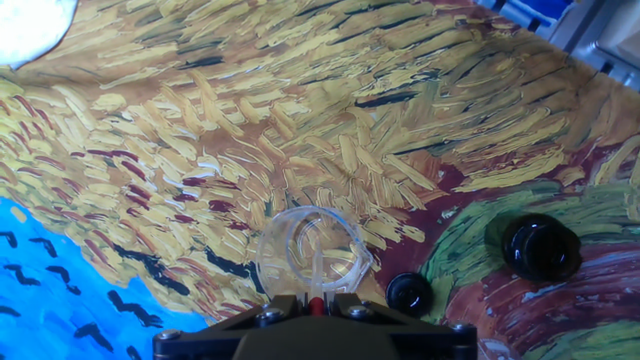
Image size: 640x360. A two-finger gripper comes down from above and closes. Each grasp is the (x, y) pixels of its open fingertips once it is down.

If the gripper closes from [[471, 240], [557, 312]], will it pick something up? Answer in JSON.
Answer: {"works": false, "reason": "slips"}

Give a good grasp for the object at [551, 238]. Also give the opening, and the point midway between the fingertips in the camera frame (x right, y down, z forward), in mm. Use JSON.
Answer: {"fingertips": [[491, 215], [580, 283]], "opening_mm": 86, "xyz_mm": [171, 59, 366]}

